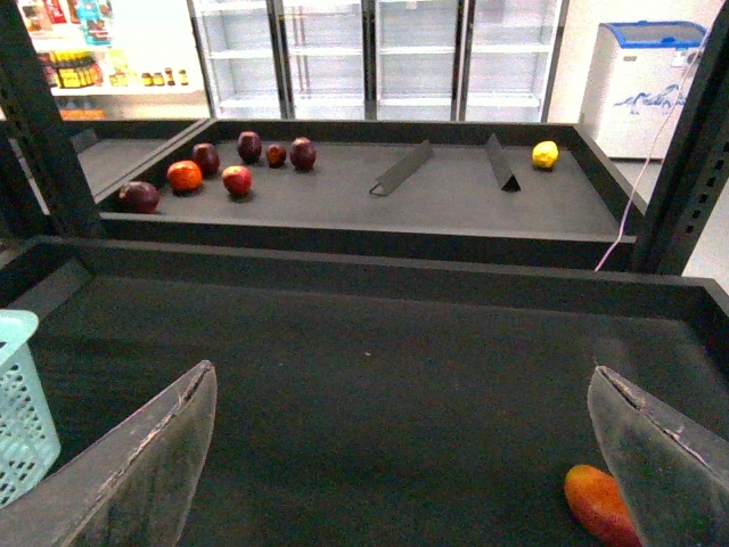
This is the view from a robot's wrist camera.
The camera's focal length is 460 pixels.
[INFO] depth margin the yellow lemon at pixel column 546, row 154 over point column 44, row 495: 126.3cm
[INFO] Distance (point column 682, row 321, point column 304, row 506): 68.1cm
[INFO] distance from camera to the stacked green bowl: No stacked green bowl in view
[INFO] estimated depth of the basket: 46.7cm
